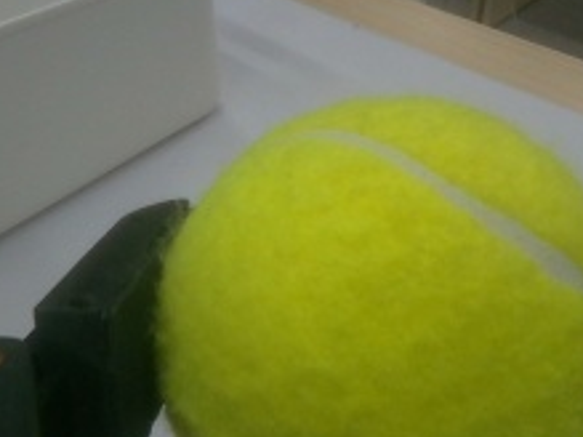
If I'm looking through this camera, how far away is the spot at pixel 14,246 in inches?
10.8
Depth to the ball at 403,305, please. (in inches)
2.4
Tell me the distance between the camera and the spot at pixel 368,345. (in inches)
2.4
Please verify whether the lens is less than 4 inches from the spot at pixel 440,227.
Yes.
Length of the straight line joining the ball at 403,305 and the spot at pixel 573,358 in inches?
0.8
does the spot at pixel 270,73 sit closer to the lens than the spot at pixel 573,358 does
No.
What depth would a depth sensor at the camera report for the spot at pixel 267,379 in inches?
2.5
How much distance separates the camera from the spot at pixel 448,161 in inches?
2.7
